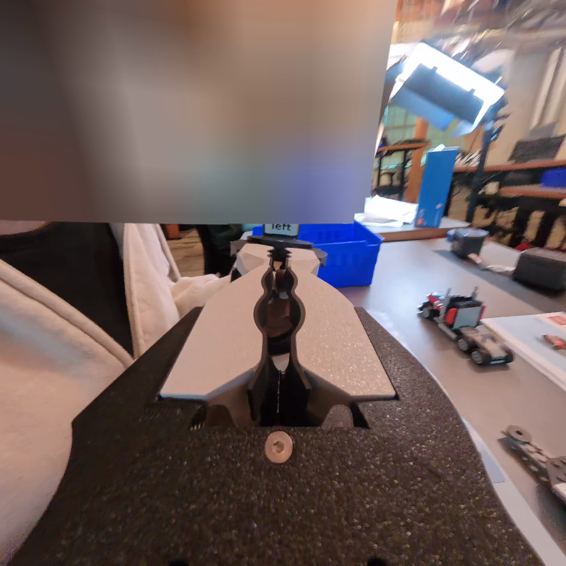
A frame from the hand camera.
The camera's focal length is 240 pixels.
Checking the point at column 533, row 206 against the point at column 424, row 245, the farther from the camera turns out to be the point at column 533, row 206.
Of the two, the point at column 547, row 80 and the point at column 88, row 367, the one nearest the camera is the point at column 88, row 367.
Measured from the camera, the point at column 554, row 481 is 6.8 inches away.
